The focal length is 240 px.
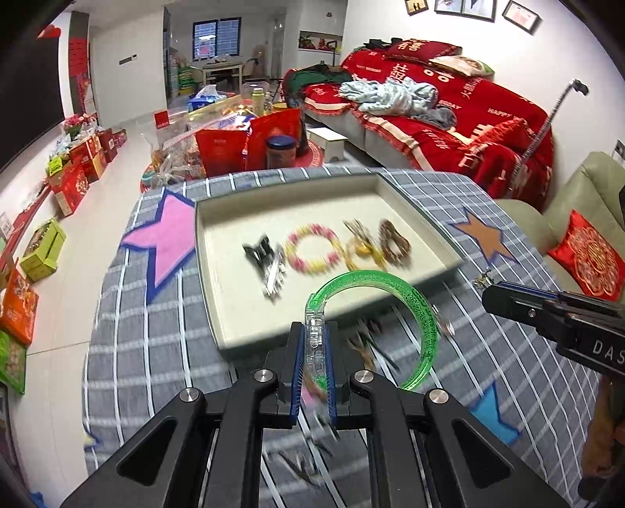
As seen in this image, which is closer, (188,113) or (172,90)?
(188,113)

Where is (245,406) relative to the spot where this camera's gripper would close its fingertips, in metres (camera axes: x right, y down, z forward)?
(-0.021, 0.008, -0.068)

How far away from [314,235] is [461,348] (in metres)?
0.222

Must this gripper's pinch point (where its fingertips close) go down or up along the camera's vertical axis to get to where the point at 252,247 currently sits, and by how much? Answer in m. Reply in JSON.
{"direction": "up", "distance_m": 0.057}

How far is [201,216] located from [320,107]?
6.529 feet

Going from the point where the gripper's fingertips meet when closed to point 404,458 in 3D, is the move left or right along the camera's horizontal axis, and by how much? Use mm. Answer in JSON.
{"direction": "right", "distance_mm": 23}

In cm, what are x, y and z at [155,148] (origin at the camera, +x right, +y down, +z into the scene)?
(-54.3, -40.6, 61.4)

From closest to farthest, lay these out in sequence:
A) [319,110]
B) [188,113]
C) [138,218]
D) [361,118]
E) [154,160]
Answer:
[138,218], [154,160], [188,113], [361,118], [319,110]

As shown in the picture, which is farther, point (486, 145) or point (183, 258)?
point (486, 145)

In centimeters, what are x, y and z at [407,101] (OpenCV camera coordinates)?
(58.2, -104.8, 117.5)

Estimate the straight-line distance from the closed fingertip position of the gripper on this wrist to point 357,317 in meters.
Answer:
0.105

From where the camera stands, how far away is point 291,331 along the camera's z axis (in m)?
0.111

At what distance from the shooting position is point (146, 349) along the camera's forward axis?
18.3cm

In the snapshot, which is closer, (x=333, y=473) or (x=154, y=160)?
(x=333, y=473)

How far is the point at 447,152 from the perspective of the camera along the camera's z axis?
933mm

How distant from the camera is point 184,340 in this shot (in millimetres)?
197

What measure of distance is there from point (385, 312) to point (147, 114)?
4854 millimetres

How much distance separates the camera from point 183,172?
65.0 centimetres

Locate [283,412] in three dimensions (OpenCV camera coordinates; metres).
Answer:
(-0.010, 0.046, 0.067)

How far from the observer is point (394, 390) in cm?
7.0

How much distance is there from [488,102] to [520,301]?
69.29 inches

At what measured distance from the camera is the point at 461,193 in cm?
45.2

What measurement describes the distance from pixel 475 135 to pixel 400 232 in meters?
1.469

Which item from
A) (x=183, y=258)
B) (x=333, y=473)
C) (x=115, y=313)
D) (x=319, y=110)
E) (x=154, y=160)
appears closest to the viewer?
(x=333, y=473)

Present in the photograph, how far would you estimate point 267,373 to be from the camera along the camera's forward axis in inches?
3.16

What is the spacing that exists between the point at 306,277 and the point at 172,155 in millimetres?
677

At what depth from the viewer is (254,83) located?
3.084 ft
